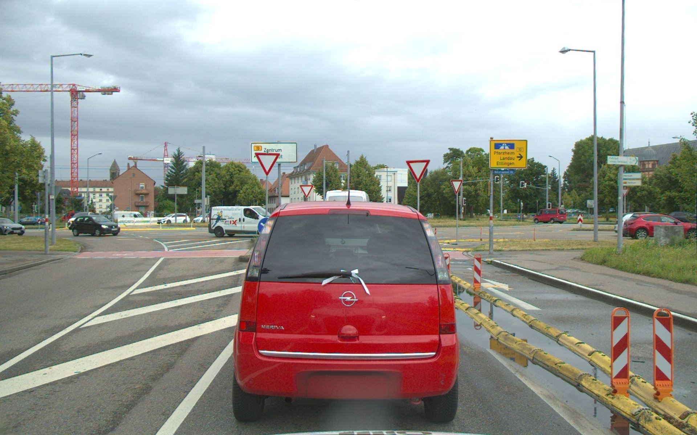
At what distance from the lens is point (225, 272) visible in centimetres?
1552

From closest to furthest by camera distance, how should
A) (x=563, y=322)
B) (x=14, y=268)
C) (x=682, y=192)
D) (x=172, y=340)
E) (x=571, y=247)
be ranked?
(x=172, y=340)
(x=563, y=322)
(x=14, y=268)
(x=682, y=192)
(x=571, y=247)

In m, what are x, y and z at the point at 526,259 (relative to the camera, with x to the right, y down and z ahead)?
(5.67, 1.44, 19.24)

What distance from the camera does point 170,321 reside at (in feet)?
28.0

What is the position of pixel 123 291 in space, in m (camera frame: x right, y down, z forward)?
(-4.82, 1.56, 12.27)

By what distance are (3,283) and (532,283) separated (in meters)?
13.1

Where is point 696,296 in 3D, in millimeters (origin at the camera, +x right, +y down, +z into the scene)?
(6135, 1410, 10505)

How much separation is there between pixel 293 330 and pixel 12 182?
116ft

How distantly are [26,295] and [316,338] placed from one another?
1063 cm

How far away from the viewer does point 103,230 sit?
4221 cm

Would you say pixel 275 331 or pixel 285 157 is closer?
pixel 275 331

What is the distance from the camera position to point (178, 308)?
9.65 m

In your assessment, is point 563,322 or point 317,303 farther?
point 563,322

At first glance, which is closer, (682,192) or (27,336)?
(27,336)

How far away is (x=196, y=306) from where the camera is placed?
32.5 ft

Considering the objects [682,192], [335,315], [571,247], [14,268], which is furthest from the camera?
[571,247]

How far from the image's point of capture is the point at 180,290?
12.1 m

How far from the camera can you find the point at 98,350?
22.3ft

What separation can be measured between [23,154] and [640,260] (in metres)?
32.3

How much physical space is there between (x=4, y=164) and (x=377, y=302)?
3812 centimetres

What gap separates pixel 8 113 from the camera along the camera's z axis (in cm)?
3349

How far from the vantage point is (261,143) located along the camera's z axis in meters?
23.0

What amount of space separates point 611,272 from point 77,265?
16.3 metres
